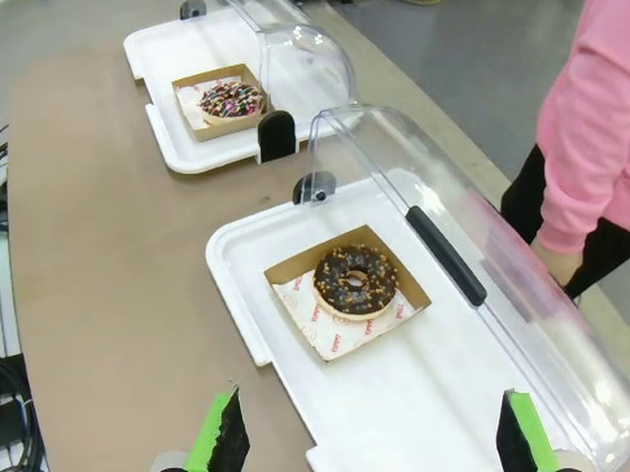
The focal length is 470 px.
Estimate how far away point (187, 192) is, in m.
0.60
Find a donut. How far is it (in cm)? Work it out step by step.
Position in the image: (354, 279)
Edge pixels: (314, 282), (397, 282)
Size in the image = 397 - 314 = 83 px
Real size ≈ 9.2 cm
Depth = focal length * real size / size in the image = 470 * 9.2 / 83 = 52.1 cm
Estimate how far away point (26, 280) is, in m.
0.49
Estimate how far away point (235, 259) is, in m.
0.53
